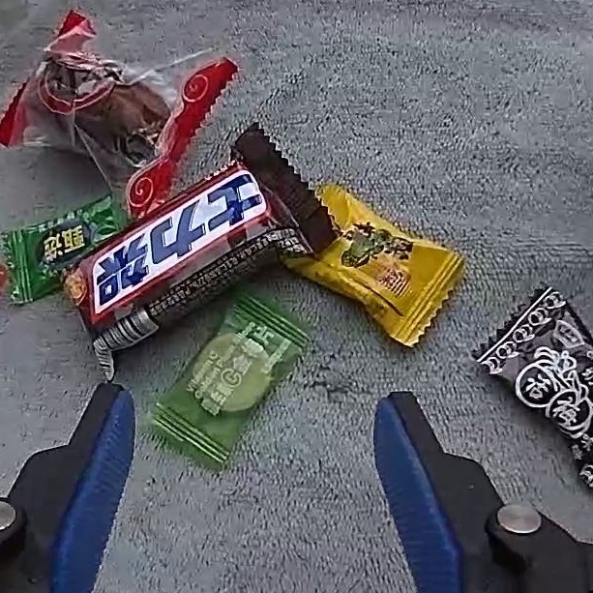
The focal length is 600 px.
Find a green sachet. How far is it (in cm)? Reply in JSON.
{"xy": [202, 415], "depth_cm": 15.5}
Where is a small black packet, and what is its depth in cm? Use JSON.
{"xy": [546, 354], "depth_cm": 13.4}
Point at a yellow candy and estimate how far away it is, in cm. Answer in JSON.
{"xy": [400, 275], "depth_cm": 15.0}
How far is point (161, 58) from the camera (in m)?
0.21
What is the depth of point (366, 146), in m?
0.17
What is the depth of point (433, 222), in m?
0.16
